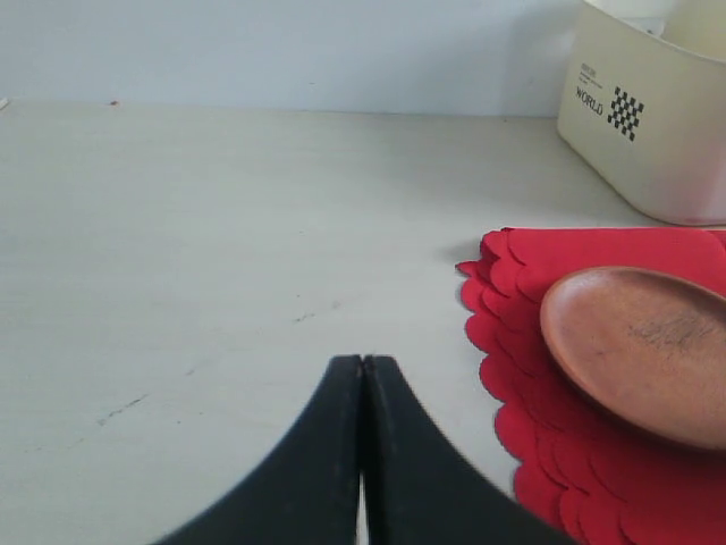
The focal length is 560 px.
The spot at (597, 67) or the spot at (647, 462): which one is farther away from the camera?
spot at (597, 67)

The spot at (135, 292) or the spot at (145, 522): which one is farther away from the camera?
spot at (135, 292)

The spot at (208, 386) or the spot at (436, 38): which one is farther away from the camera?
spot at (436, 38)

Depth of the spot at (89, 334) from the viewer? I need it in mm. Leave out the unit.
363

